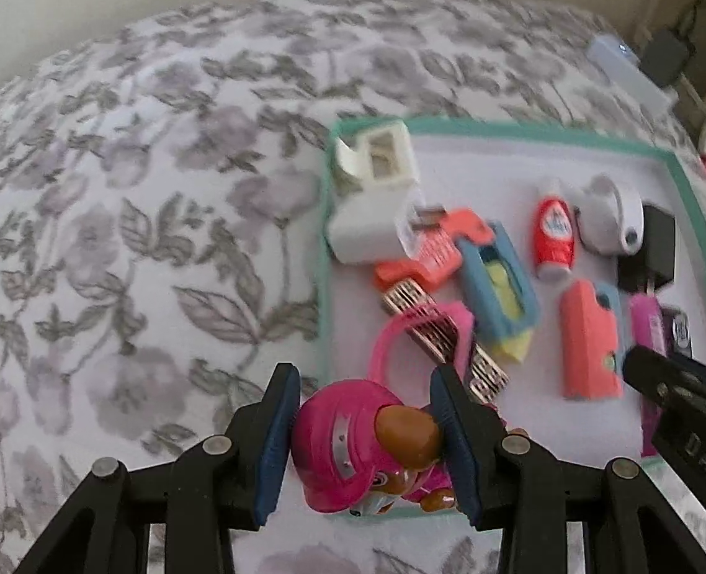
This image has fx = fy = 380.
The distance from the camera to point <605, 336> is 18.1 cm.
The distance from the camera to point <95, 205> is 25.9 cm.
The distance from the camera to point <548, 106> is 28.4 cm.
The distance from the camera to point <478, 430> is 8.2 cm.
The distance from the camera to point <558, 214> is 21.3 cm.
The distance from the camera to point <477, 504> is 6.4 cm.
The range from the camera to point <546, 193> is 22.7 cm.
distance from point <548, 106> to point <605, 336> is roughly 22.0 cm
